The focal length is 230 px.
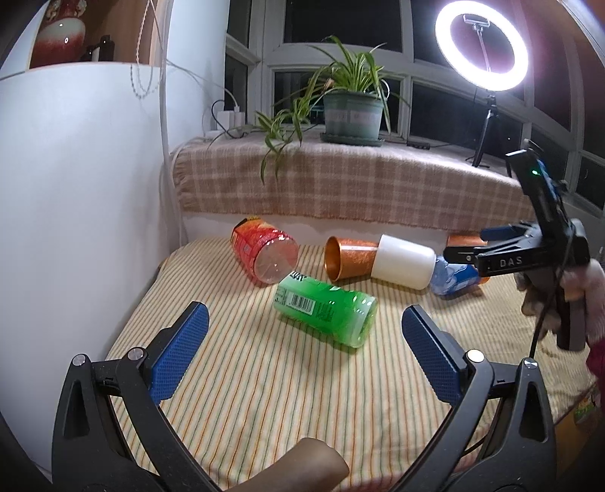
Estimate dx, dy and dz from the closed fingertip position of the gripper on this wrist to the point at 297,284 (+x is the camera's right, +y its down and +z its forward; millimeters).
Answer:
(-7, 18, 151)

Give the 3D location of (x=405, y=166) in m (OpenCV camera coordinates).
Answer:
(0.182, -0.131, 0.372)

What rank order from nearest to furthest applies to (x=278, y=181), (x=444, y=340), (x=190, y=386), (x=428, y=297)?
(x=444, y=340) < (x=190, y=386) < (x=428, y=297) < (x=278, y=181)

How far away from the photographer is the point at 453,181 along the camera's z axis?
36.9 cm

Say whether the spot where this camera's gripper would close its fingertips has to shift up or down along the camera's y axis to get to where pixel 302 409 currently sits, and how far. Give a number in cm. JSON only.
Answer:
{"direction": "down", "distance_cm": 13.6}

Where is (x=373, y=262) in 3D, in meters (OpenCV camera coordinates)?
(0.110, 0.035, 0.355)

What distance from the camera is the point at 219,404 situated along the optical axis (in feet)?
0.610

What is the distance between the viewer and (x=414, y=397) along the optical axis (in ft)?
0.631

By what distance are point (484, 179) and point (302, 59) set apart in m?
0.934

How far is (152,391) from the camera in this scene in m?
0.053

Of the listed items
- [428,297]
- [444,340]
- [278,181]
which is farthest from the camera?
[278,181]

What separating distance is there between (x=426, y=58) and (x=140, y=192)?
1.270m

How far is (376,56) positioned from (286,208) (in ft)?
3.093

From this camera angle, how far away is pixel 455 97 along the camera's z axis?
33.55 inches

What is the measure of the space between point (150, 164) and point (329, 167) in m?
0.340

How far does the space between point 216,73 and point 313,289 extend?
642 mm

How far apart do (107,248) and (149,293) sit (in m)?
0.105

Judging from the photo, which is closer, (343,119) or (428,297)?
(428,297)

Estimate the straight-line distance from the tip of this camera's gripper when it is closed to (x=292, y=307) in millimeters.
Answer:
147

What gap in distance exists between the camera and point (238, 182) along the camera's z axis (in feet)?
1.362

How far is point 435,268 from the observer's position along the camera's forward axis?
33.4 cm

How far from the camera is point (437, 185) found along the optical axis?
37.7cm

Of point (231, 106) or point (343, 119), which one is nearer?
point (343, 119)

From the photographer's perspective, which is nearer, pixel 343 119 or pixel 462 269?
pixel 462 269

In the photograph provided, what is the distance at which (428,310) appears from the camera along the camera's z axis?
0.309 m

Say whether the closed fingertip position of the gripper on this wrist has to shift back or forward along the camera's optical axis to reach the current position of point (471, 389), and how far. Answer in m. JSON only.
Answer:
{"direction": "back", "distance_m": 0.084}

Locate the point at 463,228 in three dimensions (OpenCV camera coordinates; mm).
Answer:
(341, -25, 411)
